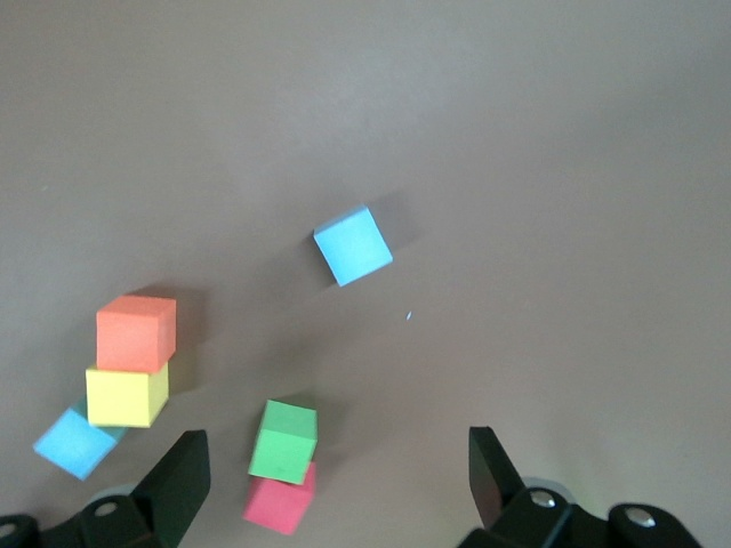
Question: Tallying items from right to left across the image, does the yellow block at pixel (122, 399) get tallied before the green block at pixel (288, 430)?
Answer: No.

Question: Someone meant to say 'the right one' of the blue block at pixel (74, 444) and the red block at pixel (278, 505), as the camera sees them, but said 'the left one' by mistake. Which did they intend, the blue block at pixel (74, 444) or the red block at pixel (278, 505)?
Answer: The red block.

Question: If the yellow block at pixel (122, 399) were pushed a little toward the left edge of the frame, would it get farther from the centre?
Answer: Yes.

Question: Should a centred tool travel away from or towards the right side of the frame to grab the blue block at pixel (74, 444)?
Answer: Away from.

